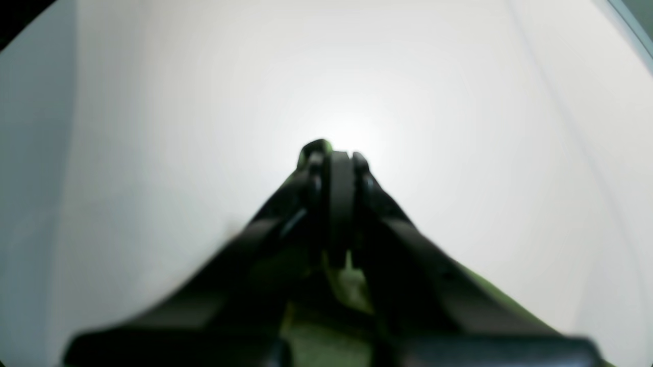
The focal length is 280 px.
Does the camera see point [149, 42] from a shorter distance than point [435, 53]?
yes

Distance from camera: which is greater, point [86, 324] or point [130, 114]?
point [130, 114]

Estimate the real-world distance between point [67, 177] and point [109, 194]. Answer in m. Digits only.
0.026

Give me the depth of point [67, 177]. Answer in m. Digits only.
0.167

how far away is point [158, 70] from the camera in this shot
Answer in m. Digits only.
0.196

